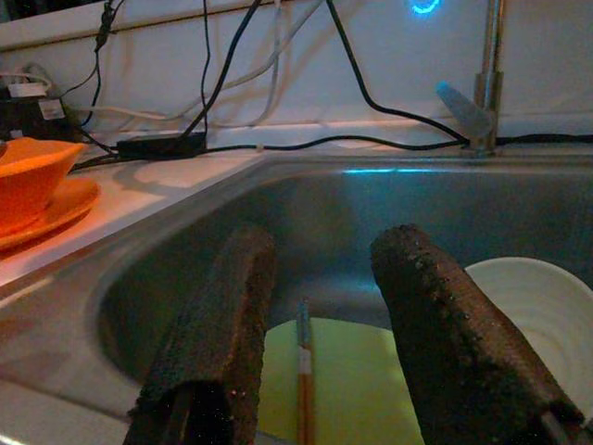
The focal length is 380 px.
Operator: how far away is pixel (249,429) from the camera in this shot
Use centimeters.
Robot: About 6.4 centimeters.
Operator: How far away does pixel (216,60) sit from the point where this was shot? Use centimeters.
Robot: About 55.5 centimeters.
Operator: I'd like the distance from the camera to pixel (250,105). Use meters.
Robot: About 0.581 meters.
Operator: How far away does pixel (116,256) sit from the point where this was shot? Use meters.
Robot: About 0.260 meters.
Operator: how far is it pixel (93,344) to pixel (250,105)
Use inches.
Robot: About 18.8 inches.
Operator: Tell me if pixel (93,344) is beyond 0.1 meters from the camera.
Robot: Yes.
